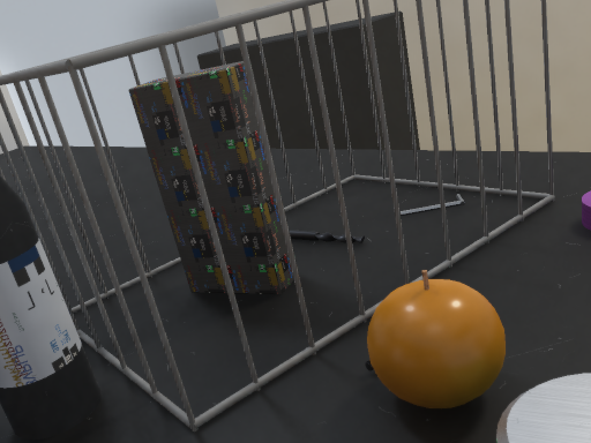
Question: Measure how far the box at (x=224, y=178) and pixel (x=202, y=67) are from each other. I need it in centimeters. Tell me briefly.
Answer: About 154.0 centimetres.

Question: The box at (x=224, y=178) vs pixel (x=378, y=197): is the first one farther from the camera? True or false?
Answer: false

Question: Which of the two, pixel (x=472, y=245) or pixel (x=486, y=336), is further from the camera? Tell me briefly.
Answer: Looks like pixel (x=472, y=245).

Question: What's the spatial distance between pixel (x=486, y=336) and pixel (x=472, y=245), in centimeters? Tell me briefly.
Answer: Just about 19.7 centimetres.

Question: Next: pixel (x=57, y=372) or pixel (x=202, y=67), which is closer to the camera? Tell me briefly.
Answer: Pixel (x=57, y=372) is closer.

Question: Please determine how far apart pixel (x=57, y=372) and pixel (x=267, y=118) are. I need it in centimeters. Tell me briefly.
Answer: Looks like 149.1 centimetres.

